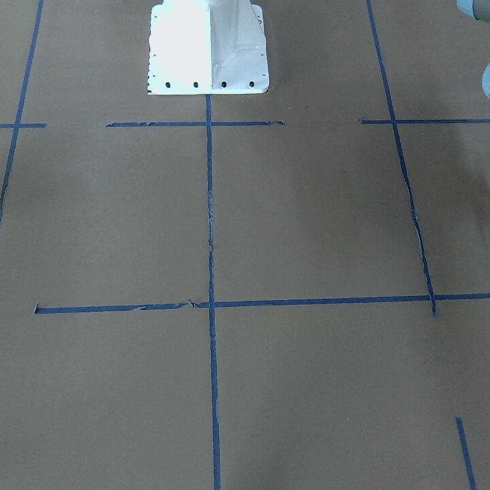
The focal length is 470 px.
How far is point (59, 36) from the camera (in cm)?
107.5
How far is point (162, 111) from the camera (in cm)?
100.6
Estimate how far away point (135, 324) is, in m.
0.82
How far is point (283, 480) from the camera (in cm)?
72.5
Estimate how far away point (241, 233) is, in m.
0.90
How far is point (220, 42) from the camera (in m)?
0.99
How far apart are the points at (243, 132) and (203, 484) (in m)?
0.66
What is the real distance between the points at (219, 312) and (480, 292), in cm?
47.9
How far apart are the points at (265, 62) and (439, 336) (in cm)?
68.3
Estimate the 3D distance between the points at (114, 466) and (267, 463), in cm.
23.5
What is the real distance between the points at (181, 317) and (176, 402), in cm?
14.1
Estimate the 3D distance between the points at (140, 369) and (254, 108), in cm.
58.7
